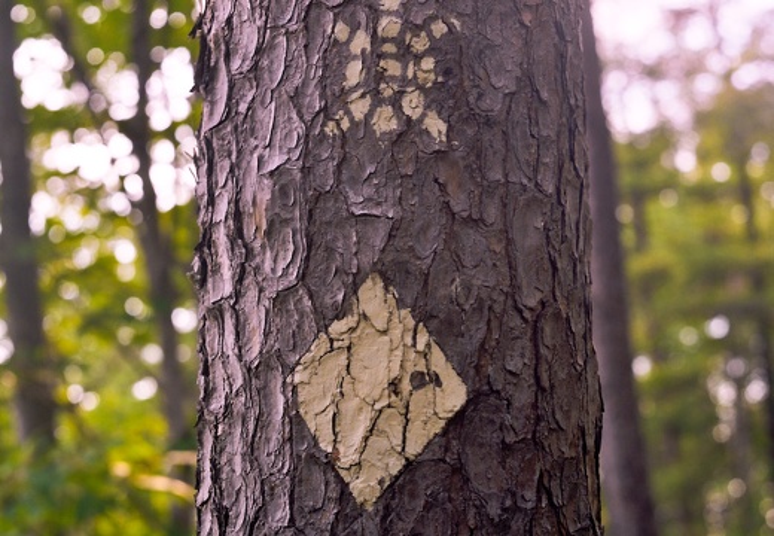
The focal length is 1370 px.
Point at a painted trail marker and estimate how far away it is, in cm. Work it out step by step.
Position in the image: (377, 390)
Edge pixels: (368, 506), (380, 277)
Size in pixels = √((380 - 368)² + (506 - 277)²) = 229 px
Actual size ≈ 17.0 cm
Distance = focal length × actual size / size in pixels = 1370 × 17.0 / 229 = 101.7 cm
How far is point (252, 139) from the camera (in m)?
1.061
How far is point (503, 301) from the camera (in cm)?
102.4
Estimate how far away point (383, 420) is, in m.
1.009
